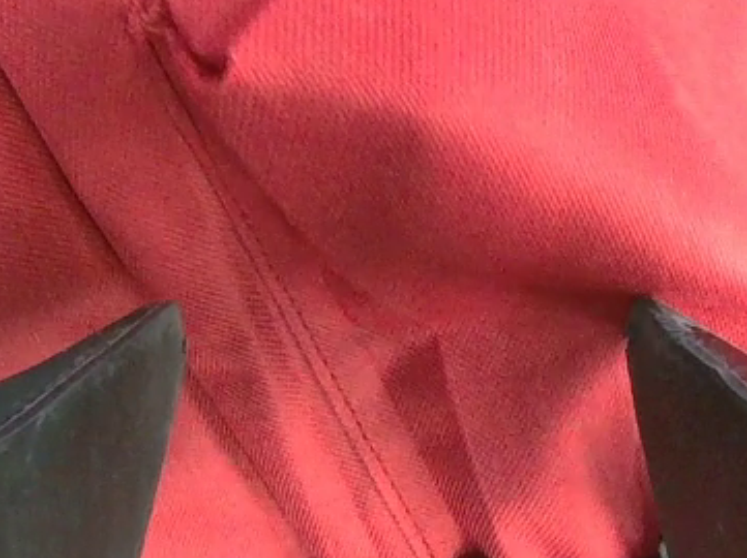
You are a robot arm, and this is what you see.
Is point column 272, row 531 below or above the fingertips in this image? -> below
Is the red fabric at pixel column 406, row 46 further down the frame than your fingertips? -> no
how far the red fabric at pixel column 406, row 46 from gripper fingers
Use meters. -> 0.050 m
